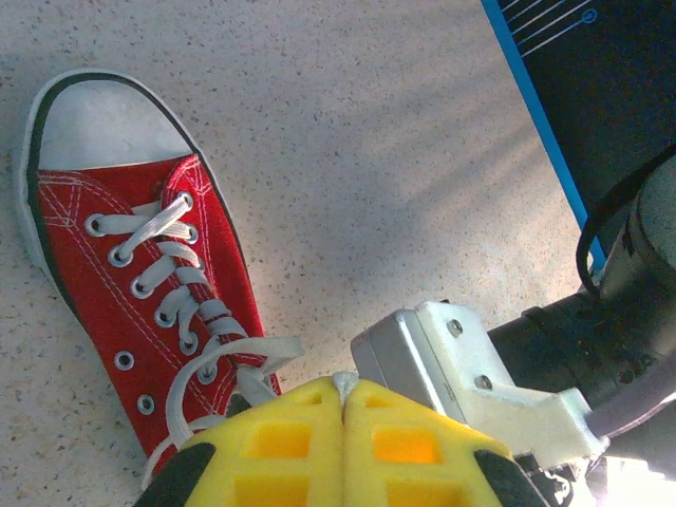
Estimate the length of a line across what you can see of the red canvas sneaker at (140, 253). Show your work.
Real size ≈ 8.2 cm
Edges: (63, 296), (225, 206)
Size in the image = √((225 - 63)² + (296 - 206)²) = 185 px
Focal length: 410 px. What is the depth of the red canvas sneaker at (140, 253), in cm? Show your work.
Depth = focal length × real size / size in the image = 410 × 8.2 / 185 = 18.2 cm
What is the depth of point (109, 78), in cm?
18.2
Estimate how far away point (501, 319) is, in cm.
41.9
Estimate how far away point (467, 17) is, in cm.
52.2
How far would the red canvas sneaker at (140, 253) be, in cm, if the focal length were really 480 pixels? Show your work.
Depth = focal length × real size / size in the image = 480 × 8.2 / 185 = 21.3 cm
